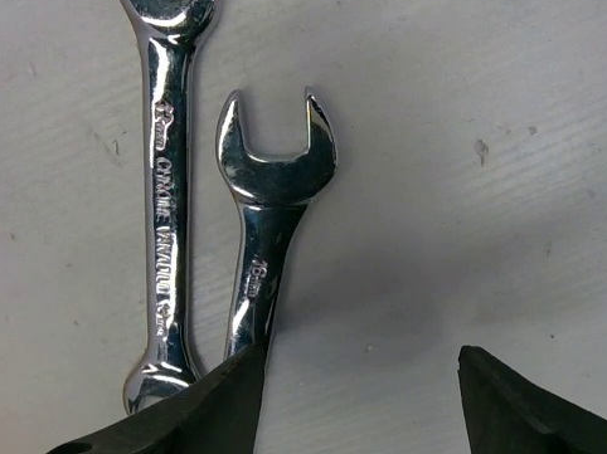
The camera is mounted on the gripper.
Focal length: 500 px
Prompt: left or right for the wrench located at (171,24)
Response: left

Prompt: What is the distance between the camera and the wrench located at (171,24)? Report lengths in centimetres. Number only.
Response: 12.1

